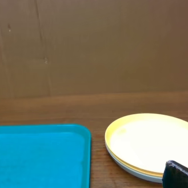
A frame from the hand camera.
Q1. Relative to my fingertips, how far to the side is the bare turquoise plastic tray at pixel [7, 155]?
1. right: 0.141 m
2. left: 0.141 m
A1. 2. left: 0.141 m

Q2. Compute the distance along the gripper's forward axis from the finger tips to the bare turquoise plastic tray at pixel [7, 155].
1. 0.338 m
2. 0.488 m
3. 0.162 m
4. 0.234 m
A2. 4. 0.234 m

